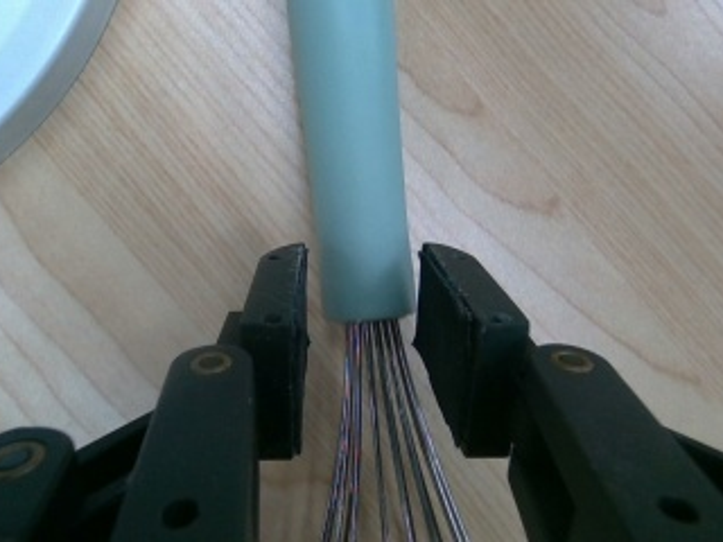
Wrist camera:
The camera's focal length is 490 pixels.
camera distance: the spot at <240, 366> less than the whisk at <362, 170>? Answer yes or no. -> Yes
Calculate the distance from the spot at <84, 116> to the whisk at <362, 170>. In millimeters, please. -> 78 millimeters
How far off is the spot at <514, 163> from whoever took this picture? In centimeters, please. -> 13.4 centimeters
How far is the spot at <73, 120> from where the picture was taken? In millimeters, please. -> 122 millimeters
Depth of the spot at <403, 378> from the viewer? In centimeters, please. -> 10.9 centimeters
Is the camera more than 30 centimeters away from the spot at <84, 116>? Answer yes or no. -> No
